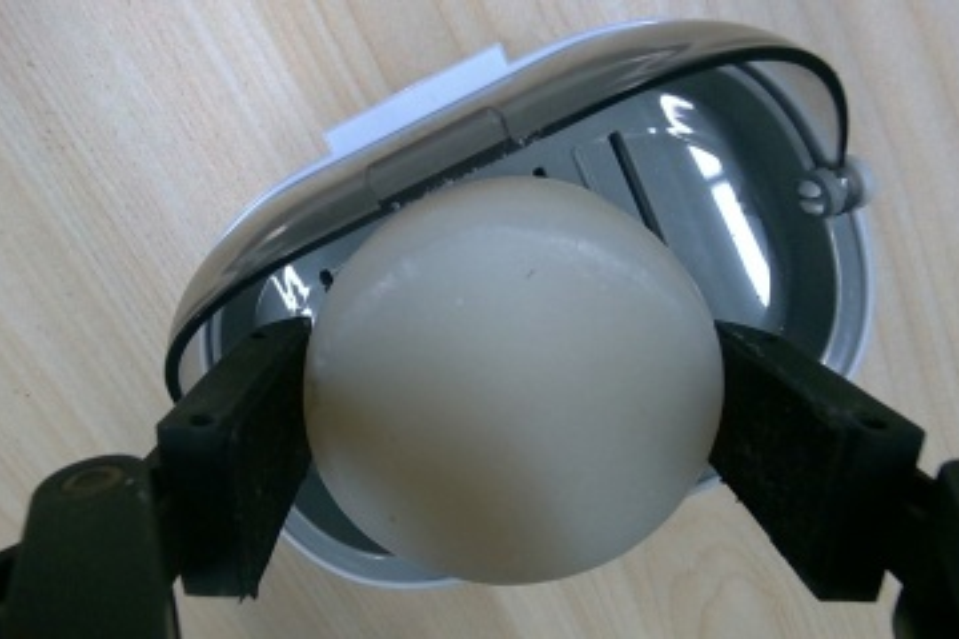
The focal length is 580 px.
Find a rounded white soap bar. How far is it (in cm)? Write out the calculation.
Position in the image: (515, 363)
Edge pixels: (307, 380), (720, 380)
Span in the image = 720 − 307 = 413 px
Real span ≈ 6.0 cm
Depth = focal length × real span ÷ span in the image = 580 × 6.0 ÷ 413 = 8.4 cm
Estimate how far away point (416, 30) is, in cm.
14.0
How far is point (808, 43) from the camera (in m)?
0.14
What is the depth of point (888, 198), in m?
0.15
